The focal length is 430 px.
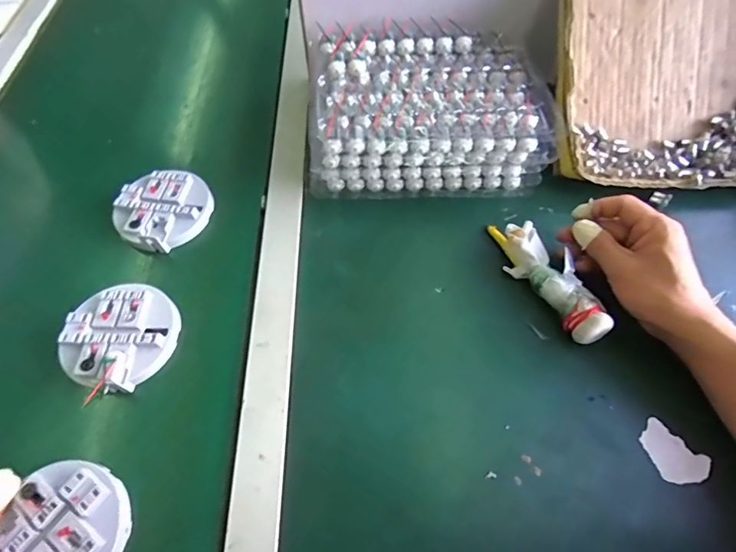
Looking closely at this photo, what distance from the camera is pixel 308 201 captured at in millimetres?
483

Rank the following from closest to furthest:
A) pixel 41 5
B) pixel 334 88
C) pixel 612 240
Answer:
pixel 612 240 → pixel 334 88 → pixel 41 5

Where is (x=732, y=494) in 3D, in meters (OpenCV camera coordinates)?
(0.291, 0.174, 0.347)

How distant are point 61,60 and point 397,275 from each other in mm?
653

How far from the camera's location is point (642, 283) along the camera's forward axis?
0.372 meters

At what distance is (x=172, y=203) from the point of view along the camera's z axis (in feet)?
1.567

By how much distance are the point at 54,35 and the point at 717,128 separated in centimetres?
92.4

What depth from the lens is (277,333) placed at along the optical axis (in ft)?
1.347

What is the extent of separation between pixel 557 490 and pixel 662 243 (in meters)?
0.228

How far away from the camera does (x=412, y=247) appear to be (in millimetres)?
452

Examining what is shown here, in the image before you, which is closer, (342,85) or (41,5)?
(342,85)

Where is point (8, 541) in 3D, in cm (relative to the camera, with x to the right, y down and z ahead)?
(-26.3, 19.4, 31.7)

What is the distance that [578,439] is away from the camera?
14.38 inches

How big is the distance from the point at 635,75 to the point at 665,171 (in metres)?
0.117

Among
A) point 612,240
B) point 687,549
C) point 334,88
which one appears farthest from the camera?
point 334,88

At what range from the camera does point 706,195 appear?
48.4cm

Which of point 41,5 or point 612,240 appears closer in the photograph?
point 612,240

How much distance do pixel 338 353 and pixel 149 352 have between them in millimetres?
173

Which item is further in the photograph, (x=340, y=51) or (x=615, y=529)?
(x=340, y=51)

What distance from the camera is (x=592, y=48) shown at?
19.55 inches

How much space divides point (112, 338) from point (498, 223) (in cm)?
40.5

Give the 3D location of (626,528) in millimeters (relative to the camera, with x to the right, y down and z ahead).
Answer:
(200, 196, 336)

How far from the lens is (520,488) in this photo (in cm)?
34.9
